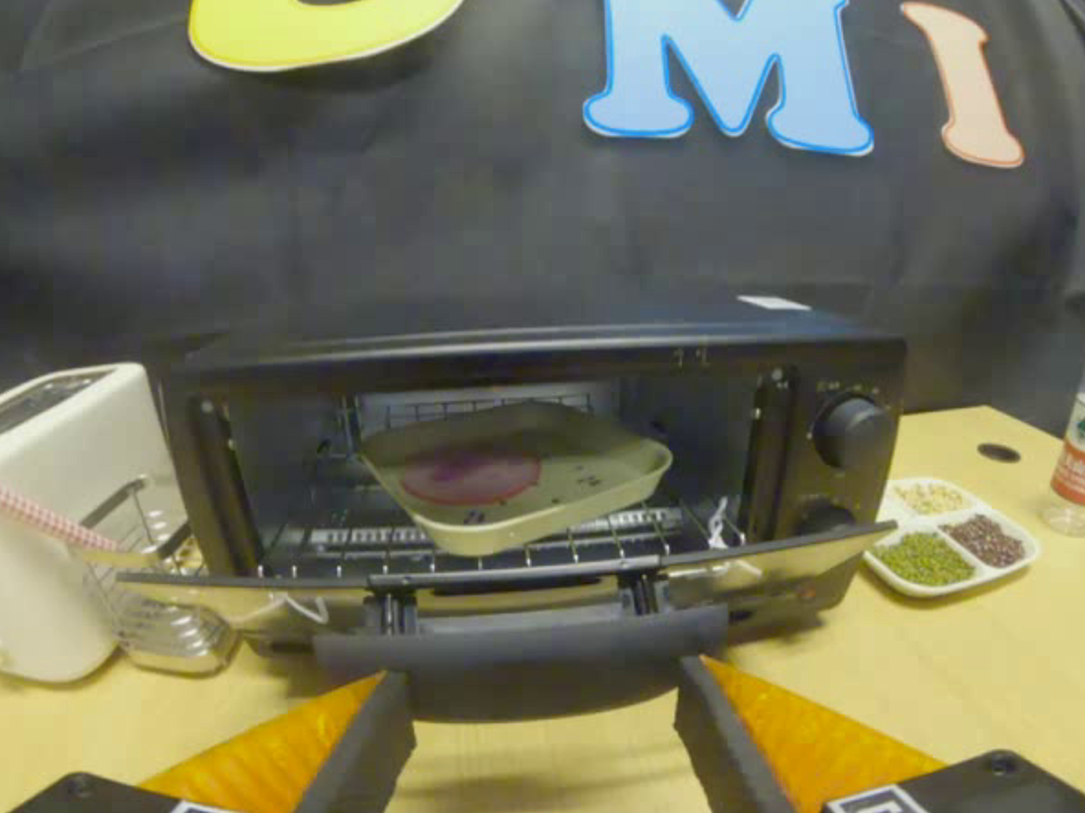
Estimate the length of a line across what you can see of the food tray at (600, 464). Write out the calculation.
Actual size: about 15.1 cm
Edges: (398, 501), (658, 444)
Size in pixels = sqrt((658 - 398)^2 + (501 - 444)^2) = 266 px
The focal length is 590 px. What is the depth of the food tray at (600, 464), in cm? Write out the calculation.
Depth = focal length * actual size / size in pixels = 590 * 15.1 / 266 = 33.5 cm
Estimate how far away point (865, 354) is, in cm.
24.7
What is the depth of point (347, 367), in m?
0.234
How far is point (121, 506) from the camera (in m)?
0.312
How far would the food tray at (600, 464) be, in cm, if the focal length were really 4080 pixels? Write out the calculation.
Depth = focal length * actual size / size in pixels = 4080 * 15.1 / 266 = 231.6 cm
